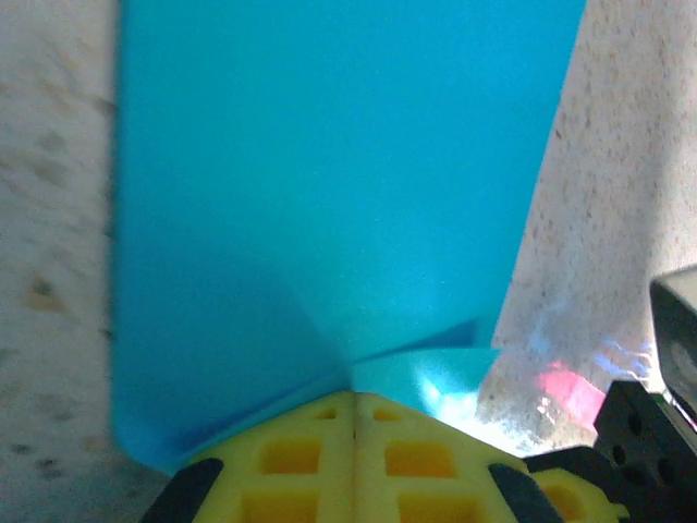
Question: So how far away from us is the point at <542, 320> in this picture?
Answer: 0.155 meters

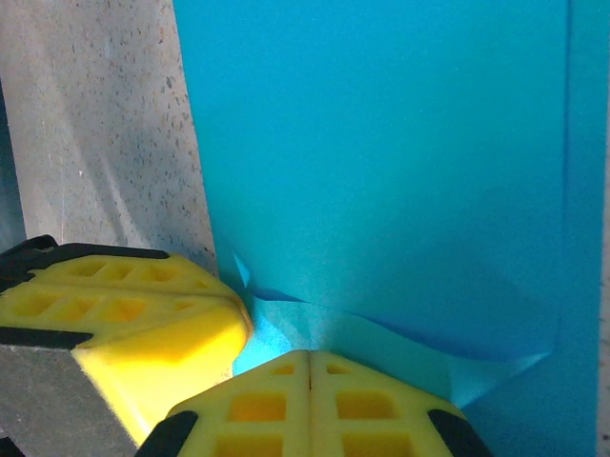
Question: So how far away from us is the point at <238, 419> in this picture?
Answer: 0.071 meters

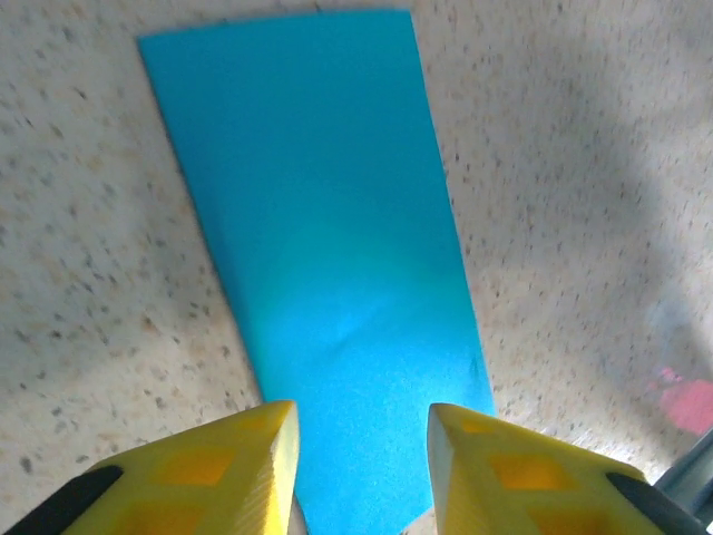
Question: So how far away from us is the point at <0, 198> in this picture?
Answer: 0.111 meters

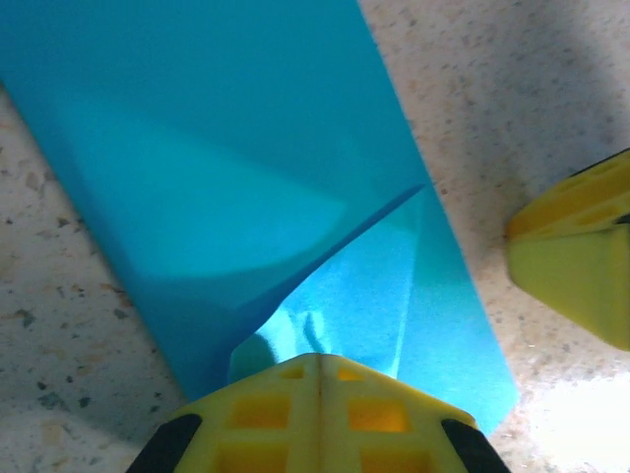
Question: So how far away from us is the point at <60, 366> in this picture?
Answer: 0.079 meters

